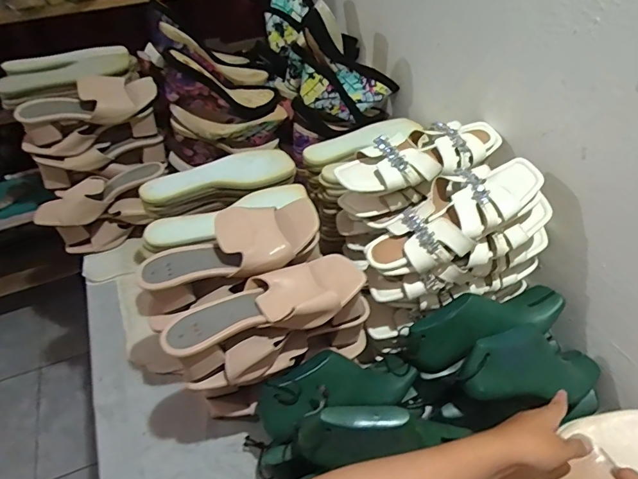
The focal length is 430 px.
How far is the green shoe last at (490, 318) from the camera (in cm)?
60.9
